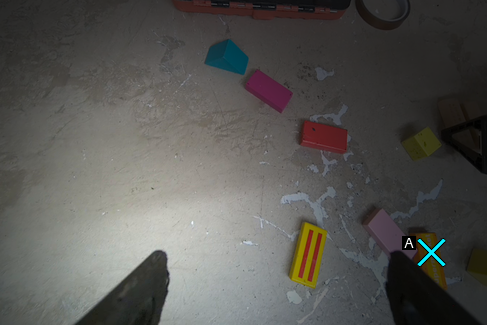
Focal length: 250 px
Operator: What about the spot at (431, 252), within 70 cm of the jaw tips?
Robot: yes
